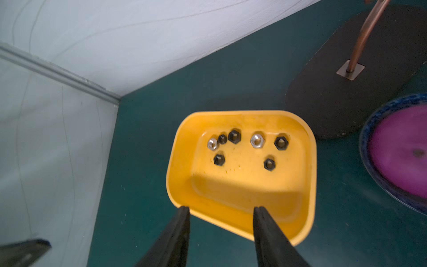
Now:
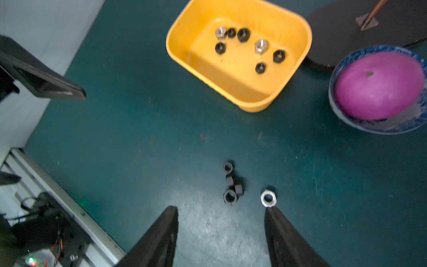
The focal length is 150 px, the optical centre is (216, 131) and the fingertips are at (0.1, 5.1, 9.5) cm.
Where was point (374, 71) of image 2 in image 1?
[423, 149]
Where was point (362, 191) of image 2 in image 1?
out of view
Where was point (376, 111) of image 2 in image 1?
out of view
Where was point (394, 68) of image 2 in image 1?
out of view
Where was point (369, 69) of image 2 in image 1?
[412, 145]
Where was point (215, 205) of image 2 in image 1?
out of view
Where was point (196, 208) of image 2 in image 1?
out of view
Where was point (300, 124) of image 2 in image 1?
[358, 215]
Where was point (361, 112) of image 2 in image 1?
out of view
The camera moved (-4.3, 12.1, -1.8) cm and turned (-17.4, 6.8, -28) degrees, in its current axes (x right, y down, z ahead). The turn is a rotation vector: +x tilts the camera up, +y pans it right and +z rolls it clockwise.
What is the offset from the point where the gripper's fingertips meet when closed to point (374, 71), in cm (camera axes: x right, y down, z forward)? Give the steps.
Match in image 1: (423, 149)
Lens distortion: small
Without the rotation = (423, 149) rotated by (17.4, -6.8, 28) degrees = (351, 179)
Shift in y = 179 − 71 = 108 px
Pixels from centre = 179 − 131 = 48 px
Depth = (focal length × move down − pixels from centre × move ahead) / shift = (150 × 12.1 − 48 × (-1.8)) / 108 = (1815 − (-86.4)) / 108 = 1901.4 / 108 = 17.6 cm
Right of the camera ≈ 18.6 cm
Down from the camera ≈ -6.5 cm
Offset = (right, down, depth) − fingertips = (18.6, -6.5, 17.6) − (0.1, 5.1, 9.5) = (18.5, -11.6, 8.1) cm
Would the fingertips close on that exact spot? no
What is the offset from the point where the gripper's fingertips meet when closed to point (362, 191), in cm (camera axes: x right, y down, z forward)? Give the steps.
Match in image 1: out of view, so can't triangulate
Depth ≈ 22.6 cm
Right of the camera ≈ 22.0 cm
Down from the camera ≈ 8.5 cm
Offset = (right, down, depth) − fingertips = (22.0, 8.5, 22.6) − (0.1, 5.1, 9.5) = (21.9, 3.4, 13.1) cm
Would the fingertips close on that exact spot? no
